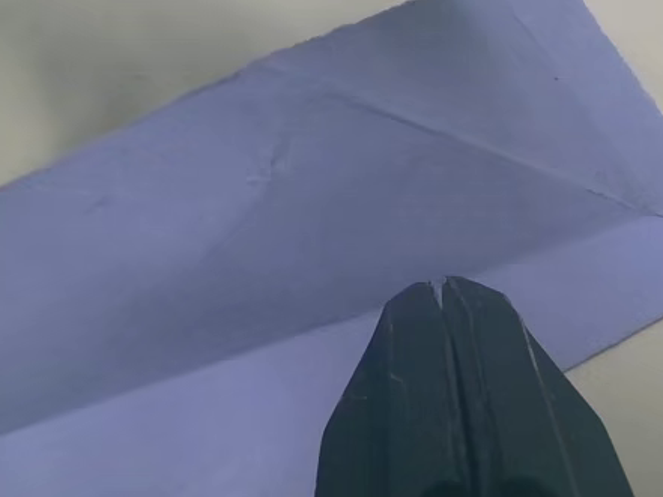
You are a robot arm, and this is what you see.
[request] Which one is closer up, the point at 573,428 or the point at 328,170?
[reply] point at 573,428
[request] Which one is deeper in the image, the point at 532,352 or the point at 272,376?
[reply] point at 272,376
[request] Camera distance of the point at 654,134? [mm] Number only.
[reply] 109
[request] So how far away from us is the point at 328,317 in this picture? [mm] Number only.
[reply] 103
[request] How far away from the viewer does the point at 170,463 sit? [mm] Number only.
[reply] 98
